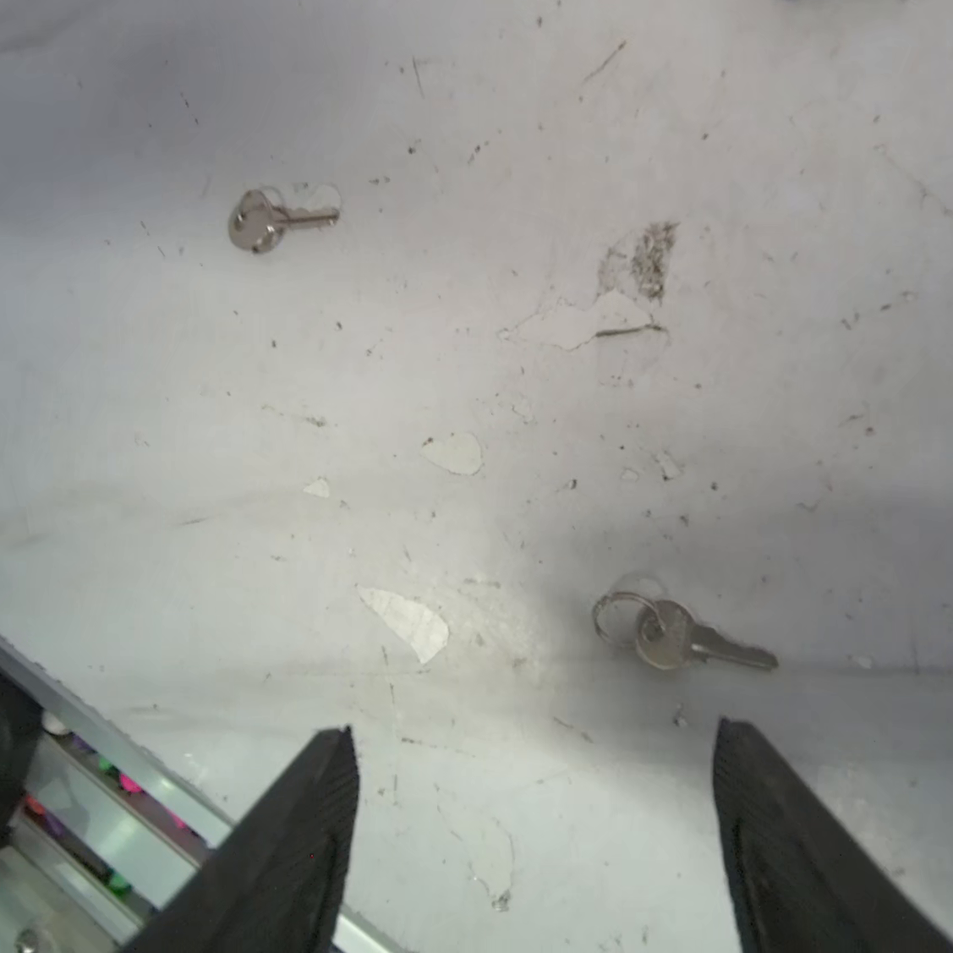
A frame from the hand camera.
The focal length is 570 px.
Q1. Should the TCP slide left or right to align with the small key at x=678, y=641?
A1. Confirmed: right.

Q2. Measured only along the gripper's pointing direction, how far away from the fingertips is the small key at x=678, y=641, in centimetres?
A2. 3.9 centimetres along the approach axis.

